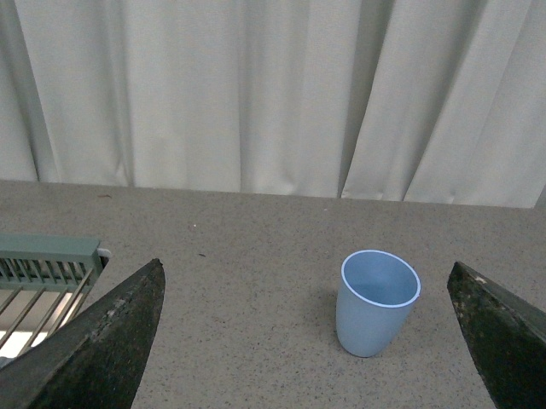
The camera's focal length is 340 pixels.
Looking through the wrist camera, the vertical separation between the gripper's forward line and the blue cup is 176mm down.
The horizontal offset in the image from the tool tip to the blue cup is 87mm right.
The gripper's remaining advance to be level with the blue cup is 149mm.
